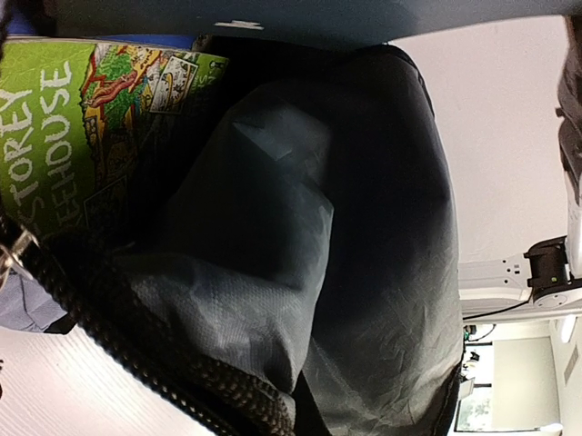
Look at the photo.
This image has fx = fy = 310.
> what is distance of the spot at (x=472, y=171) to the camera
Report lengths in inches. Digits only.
20.3
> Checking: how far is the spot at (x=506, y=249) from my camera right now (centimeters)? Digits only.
54.6
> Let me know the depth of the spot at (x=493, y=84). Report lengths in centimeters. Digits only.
42.4
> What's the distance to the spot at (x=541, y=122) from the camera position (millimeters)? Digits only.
405
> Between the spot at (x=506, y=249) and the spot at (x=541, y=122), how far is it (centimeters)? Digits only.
28.1
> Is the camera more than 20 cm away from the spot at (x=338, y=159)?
no
